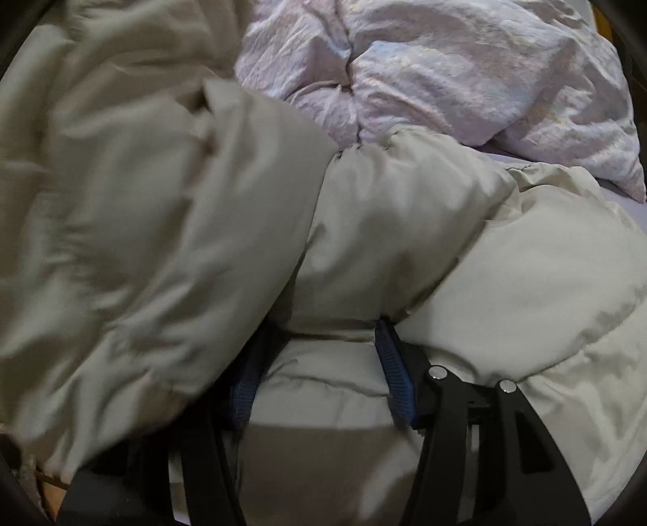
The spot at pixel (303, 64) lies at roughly 28.8 centimetres from the camera.
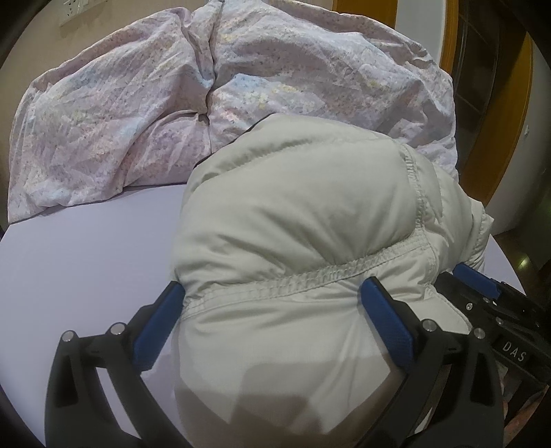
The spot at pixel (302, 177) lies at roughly 10.9 centimetres from the camera.
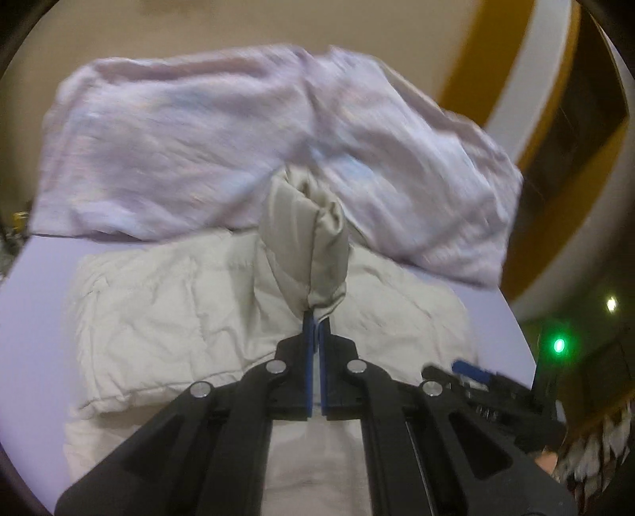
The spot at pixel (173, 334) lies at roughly 24.0 centimetres from the camera.
